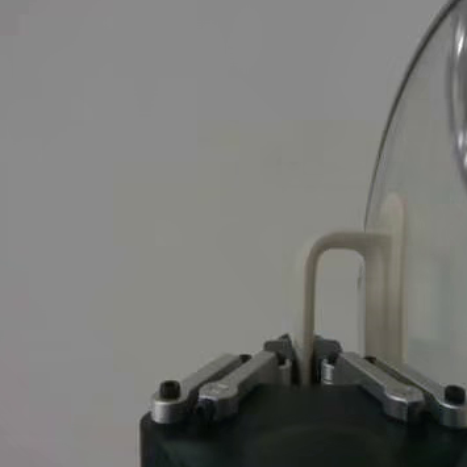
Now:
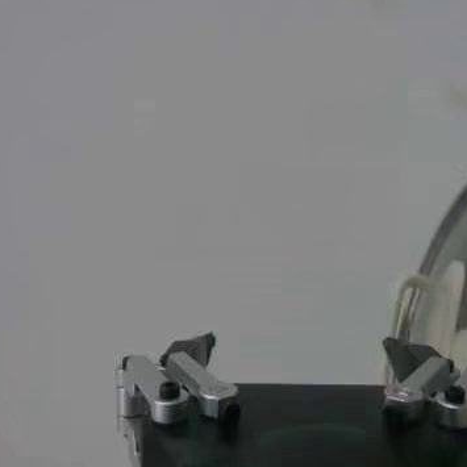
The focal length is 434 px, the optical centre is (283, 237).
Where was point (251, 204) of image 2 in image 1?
[221, 20]
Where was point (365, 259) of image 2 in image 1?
[370, 47]
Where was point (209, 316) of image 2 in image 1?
[210, 162]
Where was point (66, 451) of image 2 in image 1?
[98, 350]
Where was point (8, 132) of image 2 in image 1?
out of view
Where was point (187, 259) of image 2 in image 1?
[166, 105]
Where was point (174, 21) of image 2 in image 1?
out of view
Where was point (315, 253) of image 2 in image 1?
[310, 56]
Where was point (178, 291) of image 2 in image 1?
[166, 144]
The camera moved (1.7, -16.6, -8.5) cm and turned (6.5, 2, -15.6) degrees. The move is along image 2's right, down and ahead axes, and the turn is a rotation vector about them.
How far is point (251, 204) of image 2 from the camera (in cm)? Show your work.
Same point in image 1: (221, 20)
Lens distortion: small
Without the rotation = (221, 20) rotated by (-6.5, -2, 15.6) degrees = (261, 67)
Disparity in y = 67 - 204 = -137 px
Pixels from centre = 67 - 237 = -170 px
Depth = (focal length * move down - pixels from centre * move ahead) / disparity = (434 * (-16.6) - (-170) * (-8.5)) / (-137) = (-7204.4 - 1445) / (-137) = -8649.4 / (-137) = 63.1 cm
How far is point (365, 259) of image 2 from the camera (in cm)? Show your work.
Same point in image 1: (370, 47)
Lens distortion: small
Without the rotation = (370, 47) rotated by (-6.5, -2, 15.6) degrees = (391, 130)
Disparity in y = 130 - 259 = -129 px
Pixels from centre = 130 - 237 = -107 px
Depth = (focal length * move down - pixels from centre * move ahead) / disparity = (434 * (-16.6) - (-107) * (-8.5)) / (-129) = (-7204.4 - 909.5) / (-129) = -8113.9 / (-129) = 62.9 cm
